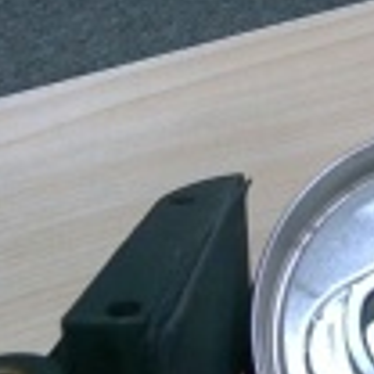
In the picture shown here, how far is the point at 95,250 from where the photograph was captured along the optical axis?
27.2 centimetres

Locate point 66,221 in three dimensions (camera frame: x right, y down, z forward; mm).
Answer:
(-37, 11, 278)

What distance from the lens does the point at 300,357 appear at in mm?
89

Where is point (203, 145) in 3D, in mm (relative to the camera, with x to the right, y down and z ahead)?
(7, -15, 289)

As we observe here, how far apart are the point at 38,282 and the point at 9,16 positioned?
0.94 meters

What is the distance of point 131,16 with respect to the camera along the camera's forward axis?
1149mm

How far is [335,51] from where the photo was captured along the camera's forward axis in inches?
12.07

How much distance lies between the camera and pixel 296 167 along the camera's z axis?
0.28 metres

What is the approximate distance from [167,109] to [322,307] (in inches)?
8.35

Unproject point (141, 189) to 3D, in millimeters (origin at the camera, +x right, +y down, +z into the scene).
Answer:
(-14, 1, 282)

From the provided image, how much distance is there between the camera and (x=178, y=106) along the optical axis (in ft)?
0.98

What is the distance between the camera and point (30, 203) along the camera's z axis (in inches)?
11.08

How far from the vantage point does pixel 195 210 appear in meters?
0.09

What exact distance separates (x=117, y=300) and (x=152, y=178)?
20.7 centimetres

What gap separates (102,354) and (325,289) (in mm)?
29

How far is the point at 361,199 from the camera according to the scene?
0.309 feet
